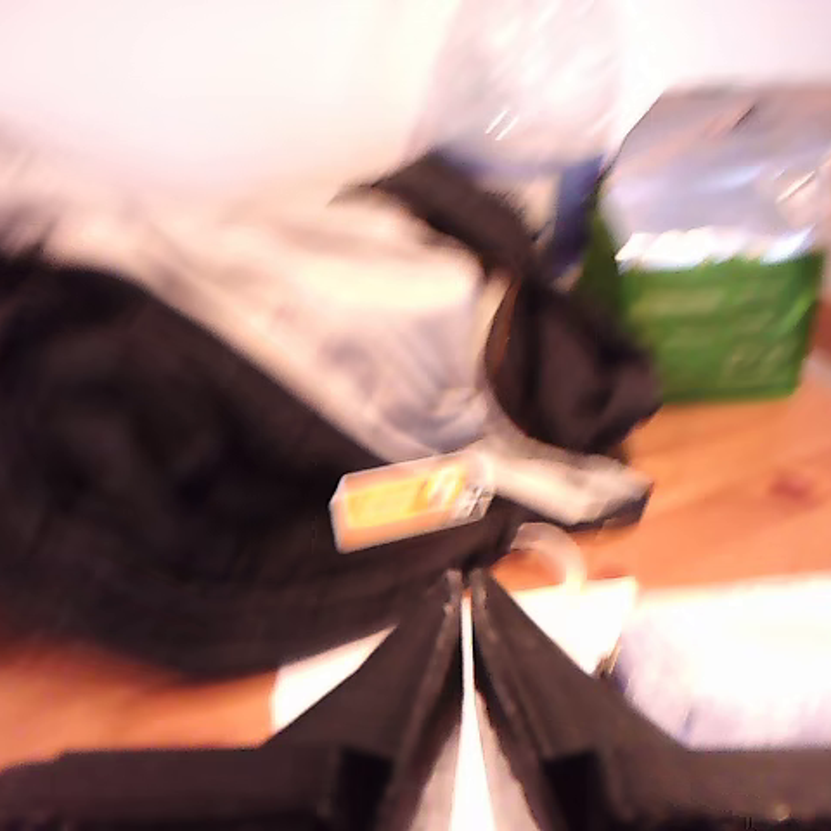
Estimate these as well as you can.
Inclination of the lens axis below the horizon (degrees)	31
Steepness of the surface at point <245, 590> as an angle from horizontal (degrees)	20
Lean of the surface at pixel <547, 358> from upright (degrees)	54
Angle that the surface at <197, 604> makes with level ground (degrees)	32
